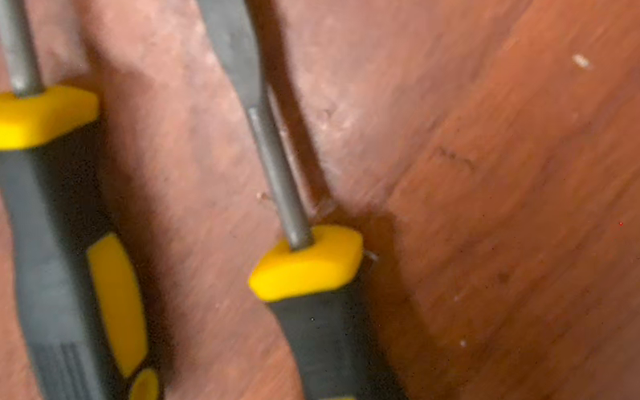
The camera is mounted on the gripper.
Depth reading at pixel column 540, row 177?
Approximately 3.0 in

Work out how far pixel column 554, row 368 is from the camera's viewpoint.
Approximately 3.4 in

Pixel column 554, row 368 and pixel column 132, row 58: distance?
Approximately 3.2 in

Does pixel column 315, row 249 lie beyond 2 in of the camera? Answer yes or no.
Yes

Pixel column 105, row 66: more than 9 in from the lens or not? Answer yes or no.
No

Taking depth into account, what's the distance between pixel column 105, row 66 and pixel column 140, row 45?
Approximately 0.3 in

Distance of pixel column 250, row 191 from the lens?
Approximately 3.6 in

